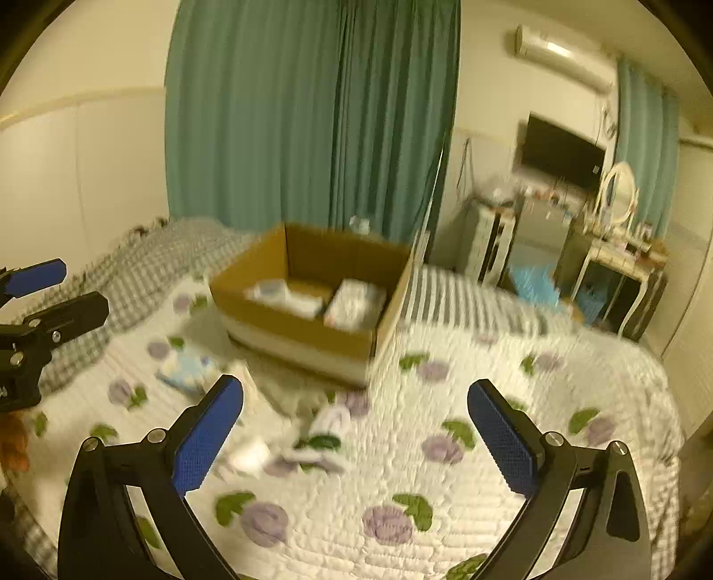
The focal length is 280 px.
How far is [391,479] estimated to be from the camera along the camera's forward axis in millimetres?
215

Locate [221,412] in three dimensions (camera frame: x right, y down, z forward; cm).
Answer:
(-4.7, 4.0, 8.2)

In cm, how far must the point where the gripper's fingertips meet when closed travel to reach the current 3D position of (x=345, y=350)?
12.9

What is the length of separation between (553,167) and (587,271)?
72.3 centimetres

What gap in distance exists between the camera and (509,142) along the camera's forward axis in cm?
138.4

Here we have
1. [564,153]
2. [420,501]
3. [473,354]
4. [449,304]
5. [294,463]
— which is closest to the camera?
[420,501]

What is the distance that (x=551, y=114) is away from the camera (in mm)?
1153

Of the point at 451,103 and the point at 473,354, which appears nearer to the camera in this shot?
the point at 473,354

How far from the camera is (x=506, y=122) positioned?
1.325m

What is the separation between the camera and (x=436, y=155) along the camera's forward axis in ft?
5.486

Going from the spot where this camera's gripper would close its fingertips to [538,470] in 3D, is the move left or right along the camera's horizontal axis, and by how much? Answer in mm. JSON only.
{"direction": "right", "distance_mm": 48}

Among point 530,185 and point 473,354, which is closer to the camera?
point 473,354

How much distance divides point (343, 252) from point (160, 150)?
0.677 m

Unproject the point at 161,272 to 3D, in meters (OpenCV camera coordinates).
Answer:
(-0.351, -0.047, 0.407)

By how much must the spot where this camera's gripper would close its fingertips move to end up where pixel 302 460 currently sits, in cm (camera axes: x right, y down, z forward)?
(-5.0, 11.4, 9.2)

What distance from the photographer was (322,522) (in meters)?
0.168

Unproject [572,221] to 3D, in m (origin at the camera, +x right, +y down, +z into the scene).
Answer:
(1.464, -0.521, 1.366)

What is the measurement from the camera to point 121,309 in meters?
0.319

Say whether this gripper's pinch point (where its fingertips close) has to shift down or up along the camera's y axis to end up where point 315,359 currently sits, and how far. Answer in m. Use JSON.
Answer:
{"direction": "down", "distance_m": 0.027}

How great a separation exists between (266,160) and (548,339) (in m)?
1.308

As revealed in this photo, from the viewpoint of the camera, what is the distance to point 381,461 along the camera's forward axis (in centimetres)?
23.3

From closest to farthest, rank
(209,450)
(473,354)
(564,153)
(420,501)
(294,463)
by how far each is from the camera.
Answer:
(209,450)
(420,501)
(294,463)
(473,354)
(564,153)

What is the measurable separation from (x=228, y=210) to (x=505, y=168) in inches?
65.72

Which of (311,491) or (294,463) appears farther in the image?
(294,463)

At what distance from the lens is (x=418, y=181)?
179.3cm

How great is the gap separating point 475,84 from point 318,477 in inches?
81.82

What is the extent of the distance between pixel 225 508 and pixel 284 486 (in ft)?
0.195
